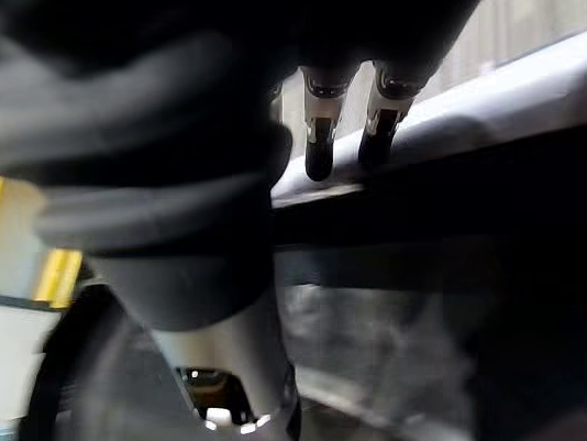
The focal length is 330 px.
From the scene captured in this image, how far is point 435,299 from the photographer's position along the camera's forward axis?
14.1 centimetres

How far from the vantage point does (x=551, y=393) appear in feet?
0.380

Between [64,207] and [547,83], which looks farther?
[547,83]

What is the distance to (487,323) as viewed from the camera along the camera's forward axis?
0.131 m

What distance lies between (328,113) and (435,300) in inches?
3.57

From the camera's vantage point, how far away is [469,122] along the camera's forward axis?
0.112 meters

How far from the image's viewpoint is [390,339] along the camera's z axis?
0.151 m

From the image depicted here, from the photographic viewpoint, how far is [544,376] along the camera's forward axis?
0.117 m

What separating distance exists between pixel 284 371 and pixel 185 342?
27mm

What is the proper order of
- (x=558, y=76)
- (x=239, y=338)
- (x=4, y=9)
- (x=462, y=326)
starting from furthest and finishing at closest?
(x=462, y=326) → (x=558, y=76) → (x=239, y=338) → (x=4, y=9)

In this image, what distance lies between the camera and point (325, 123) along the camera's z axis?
13.9cm

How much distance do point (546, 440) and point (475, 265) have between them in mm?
63

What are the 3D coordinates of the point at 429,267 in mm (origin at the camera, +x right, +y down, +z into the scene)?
(58, 20, 142)

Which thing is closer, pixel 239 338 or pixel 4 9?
pixel 4 9

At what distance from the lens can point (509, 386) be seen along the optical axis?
173 millimetres

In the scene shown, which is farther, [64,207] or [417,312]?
[417,312]

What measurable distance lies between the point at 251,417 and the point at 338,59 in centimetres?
7.9

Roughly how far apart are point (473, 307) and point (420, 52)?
10.0 centimetres

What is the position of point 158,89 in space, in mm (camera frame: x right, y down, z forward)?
(-16, -16, 40)

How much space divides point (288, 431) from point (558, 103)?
11.4cm

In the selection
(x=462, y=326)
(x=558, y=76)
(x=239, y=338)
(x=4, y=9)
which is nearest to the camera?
(x=4, y=9)

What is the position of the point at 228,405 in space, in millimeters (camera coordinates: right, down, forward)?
(-15, 42, 74)

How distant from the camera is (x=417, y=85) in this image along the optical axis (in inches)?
4.13
